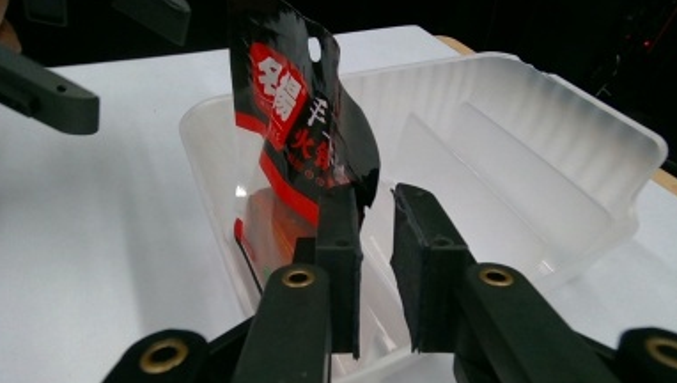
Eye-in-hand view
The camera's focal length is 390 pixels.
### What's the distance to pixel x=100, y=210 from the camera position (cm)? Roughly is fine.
It's roughly 26 cm from the lens.

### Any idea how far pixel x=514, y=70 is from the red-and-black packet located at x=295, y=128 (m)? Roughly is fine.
0.21 m or so.

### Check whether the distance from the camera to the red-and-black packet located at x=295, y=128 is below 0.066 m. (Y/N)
N.

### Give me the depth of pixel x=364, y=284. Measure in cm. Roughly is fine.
Looks like 23 cm.

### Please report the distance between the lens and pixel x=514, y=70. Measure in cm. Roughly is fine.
About 27 cm from the camera.

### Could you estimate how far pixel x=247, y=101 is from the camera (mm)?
Depth: 152 mm.

